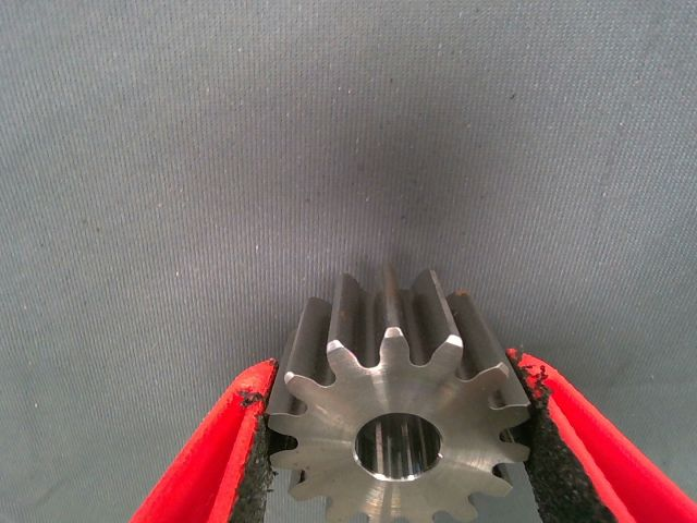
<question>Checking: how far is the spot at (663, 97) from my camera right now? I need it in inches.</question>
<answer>That's 3.9 inches.</answer>
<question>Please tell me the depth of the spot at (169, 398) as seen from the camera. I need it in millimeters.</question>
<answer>Roughly 142 millimeters from the viewpoint.</answer>
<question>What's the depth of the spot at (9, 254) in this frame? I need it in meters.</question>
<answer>0.119 meters from the camera.</answer>
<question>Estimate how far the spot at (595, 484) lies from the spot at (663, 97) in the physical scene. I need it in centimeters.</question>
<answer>Somewhere around 9.0 centimeters.</answer>
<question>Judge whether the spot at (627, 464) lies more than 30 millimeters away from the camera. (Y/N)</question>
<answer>Y.</answer>
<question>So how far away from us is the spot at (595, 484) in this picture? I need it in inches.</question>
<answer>2.4 inches.</answer>
